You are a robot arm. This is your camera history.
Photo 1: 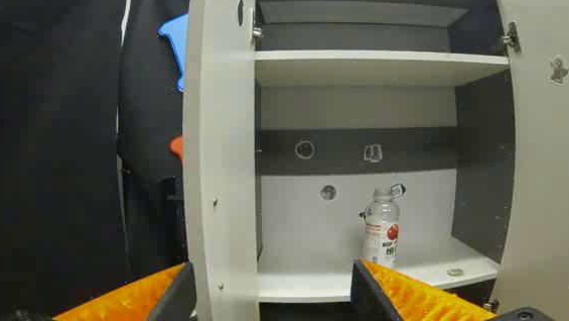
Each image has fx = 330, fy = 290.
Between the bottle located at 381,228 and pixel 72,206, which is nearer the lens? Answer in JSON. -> {"result": "bottle located at 381,228"}
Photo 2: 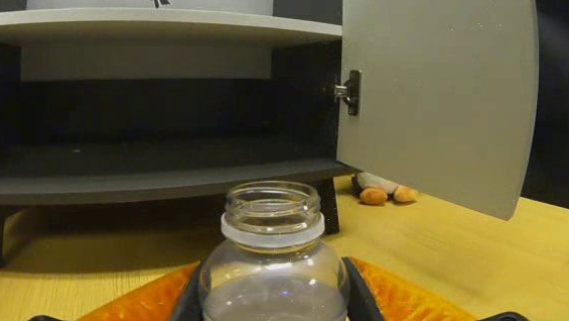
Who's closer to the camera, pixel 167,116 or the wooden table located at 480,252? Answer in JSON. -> {"result": "wooden table located at 480,252"}
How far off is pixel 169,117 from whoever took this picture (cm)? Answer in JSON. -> {"result_cm": 53.9}
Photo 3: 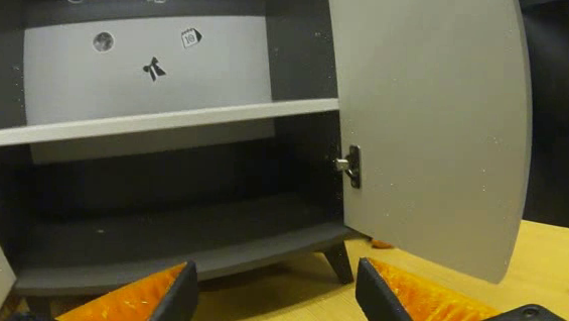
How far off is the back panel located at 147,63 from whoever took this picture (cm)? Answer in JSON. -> {"result_cm": 52.5}
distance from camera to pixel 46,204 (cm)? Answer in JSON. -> {"result_cm": 46.2}
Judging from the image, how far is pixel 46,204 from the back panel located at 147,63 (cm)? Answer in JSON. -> {"result_cm": 35.3}
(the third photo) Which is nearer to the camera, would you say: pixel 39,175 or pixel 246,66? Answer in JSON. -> {"result": "pixel 39,175"}
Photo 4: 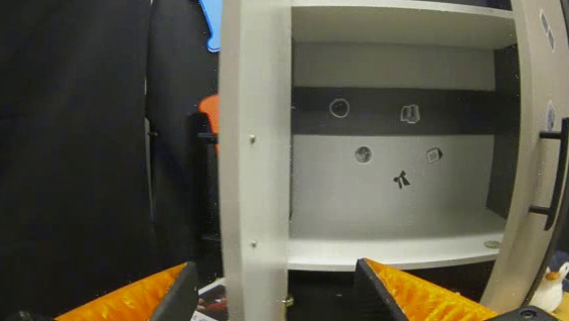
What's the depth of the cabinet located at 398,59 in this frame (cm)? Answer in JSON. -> {"result_cm": 65.7}
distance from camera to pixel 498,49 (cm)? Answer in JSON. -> {"result_cm": 59.4}
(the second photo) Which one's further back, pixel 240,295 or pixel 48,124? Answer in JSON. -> {"result": "pixel 48,124"}
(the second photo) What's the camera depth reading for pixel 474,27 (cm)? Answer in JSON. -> {"result_cm": 22.0}
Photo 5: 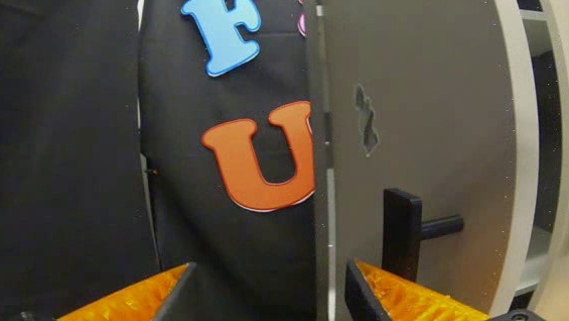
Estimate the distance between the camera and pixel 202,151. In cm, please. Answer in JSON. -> {"result_cm": 96.5}
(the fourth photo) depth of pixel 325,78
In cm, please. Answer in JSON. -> {"result_cm": 68.1}
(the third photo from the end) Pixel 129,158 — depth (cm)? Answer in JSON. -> {"result_cm": 51.9}
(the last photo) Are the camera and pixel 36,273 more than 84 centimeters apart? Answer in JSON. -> {"result": false}
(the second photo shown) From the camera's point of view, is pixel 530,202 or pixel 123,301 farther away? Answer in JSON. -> {"result": "pixel 530,202"}
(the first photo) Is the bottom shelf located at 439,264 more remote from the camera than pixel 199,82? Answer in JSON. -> {"result": true}
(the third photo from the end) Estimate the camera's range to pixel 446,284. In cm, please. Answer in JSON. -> {"result_cm": 43.2}
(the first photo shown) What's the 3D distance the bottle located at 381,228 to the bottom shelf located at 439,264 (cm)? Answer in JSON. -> {"result_cm": 19.8}
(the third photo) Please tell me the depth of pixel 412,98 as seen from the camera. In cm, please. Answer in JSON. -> {"result_cm": 29.8}
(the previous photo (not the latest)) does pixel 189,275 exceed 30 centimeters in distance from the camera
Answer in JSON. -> {"result": false}
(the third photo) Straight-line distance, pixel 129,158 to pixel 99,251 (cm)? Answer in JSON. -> {"result_cm": 20.6}
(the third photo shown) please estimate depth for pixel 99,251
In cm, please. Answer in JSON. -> {"result_cm": 37.6}
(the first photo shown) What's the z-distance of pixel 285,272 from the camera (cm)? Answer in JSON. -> {"result_cm": 60.9}
